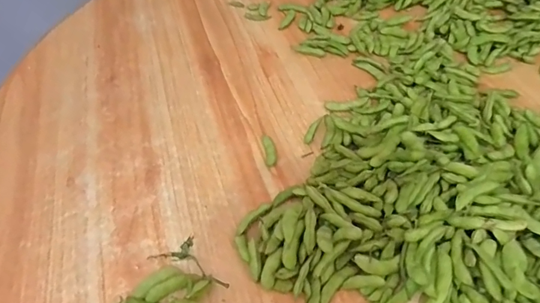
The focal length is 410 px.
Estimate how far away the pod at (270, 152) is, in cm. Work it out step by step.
Edge pixels: (266, 135), (272, 166)
True size ≈ 3.9 cm
Apparent size = √((272 - 266)² + (166 - 135)²) = 32 px
Depth = focal length · true size / apparent size = 410 · 3.9 / 32 = 50.0 cm
